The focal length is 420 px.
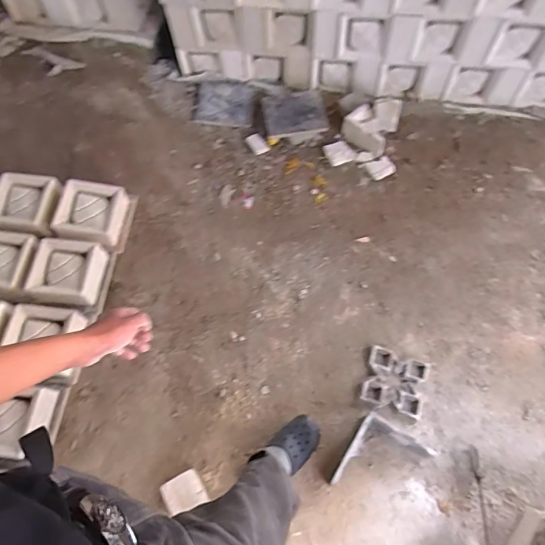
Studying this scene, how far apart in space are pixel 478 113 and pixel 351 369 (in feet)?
4.33

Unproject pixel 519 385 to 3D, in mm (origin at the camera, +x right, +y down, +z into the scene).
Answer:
(803, 368, 1363)

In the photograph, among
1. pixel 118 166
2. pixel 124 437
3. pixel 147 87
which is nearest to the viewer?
pixel 124 437

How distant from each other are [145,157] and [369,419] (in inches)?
52.98

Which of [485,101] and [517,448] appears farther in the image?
[485,101]

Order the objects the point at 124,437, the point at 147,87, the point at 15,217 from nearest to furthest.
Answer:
the point at 124,437 → the point at 15,217 → the point at 147,87

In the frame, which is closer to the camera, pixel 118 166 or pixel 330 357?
pixel 330 357

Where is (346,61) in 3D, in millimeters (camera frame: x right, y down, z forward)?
(332, -946, 1873)

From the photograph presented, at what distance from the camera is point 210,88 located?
198.2cm

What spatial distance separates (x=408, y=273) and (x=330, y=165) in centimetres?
57.0

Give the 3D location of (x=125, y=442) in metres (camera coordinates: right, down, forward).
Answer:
(-0.472, 0.546, 1.341)

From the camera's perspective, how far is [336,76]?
195.3cm

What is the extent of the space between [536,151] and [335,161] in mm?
840

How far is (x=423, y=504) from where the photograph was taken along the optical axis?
1.21 m

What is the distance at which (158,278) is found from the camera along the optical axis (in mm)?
1566

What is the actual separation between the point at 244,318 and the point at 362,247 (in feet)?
1.73

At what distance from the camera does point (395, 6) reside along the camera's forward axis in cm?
163.4

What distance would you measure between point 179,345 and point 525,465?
3.778 feet

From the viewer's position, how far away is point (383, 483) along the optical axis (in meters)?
1.25

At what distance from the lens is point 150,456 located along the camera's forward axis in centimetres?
131.9

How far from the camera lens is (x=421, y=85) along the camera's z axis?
6.274 feet

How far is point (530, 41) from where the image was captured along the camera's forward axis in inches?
66.24

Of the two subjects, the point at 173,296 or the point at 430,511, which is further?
the point at 173,296
